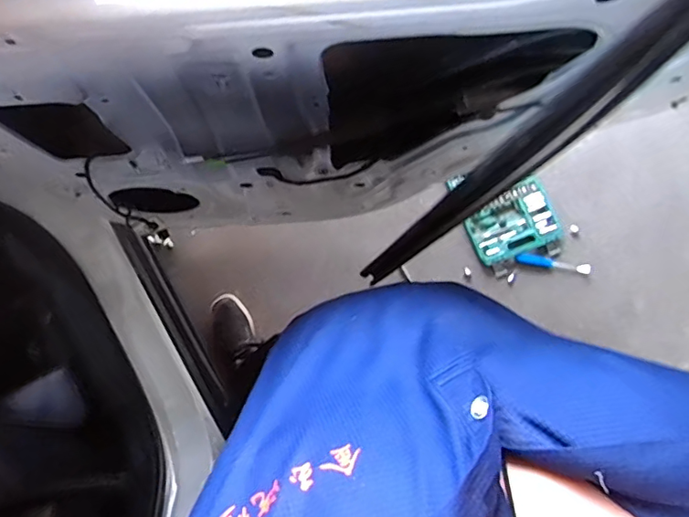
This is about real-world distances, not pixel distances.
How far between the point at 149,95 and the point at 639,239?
1.346 metres

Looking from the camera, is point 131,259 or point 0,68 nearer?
point 0,68

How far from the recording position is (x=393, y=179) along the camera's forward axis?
2.769 ft

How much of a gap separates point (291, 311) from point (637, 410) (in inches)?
51.99

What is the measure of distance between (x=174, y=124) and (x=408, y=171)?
34.3 cm

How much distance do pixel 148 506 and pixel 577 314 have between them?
114.4 cm

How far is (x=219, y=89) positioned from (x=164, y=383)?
2.303ft

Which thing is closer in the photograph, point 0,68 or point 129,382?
point 0,68

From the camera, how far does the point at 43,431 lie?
0.953 metres

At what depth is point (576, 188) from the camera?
4.709 feet

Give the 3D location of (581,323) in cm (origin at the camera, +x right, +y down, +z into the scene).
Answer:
(64.8, 17.9, 144.5)

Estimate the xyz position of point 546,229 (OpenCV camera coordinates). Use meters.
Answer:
(0.553, -0.079, 1.444)

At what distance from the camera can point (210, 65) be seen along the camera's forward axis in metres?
0.511

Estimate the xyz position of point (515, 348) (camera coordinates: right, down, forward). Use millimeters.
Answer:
(110, 58, 340)

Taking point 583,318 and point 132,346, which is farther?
point 583,318

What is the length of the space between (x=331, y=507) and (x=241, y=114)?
486 mm

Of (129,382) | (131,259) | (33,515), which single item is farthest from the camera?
(131,259)

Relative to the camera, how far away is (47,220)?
1030 mm

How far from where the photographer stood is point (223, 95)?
56.7cm

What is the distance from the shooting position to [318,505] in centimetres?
22.8

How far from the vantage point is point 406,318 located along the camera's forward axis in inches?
15.25

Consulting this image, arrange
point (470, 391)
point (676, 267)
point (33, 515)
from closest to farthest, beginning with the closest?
point (470, 391) < point (33, 515) < point (676, 267)

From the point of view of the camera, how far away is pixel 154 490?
89.0 cm
